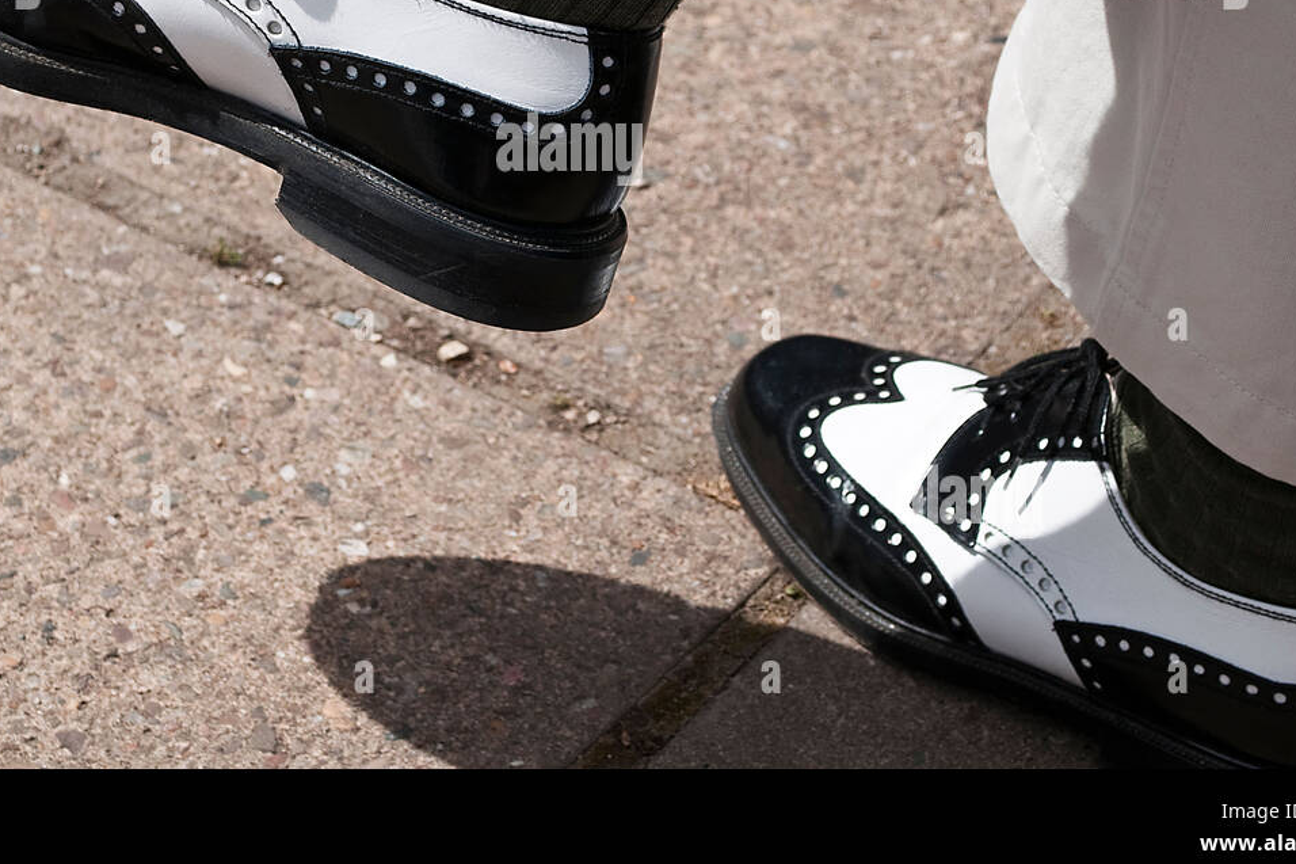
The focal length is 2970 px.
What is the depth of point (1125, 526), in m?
0.938
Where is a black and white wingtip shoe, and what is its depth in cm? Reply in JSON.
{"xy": [244, 29], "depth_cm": 92.4}
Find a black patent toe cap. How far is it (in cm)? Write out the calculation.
Location: (815, 494)
Edge pixels: (762, 353), (941, 635)
Apparent size = √((941 − 762)² + (635 − 353)²) = 334 px
Real size ≈ 11.3 cm
Depth = focal length × real size / apparent size = 2970 × 11.3 / 334 = 100.5 cm
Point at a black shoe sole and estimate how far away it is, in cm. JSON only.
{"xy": [307, 164], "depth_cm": 93.4}
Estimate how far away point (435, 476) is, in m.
1.023
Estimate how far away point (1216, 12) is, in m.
0.829
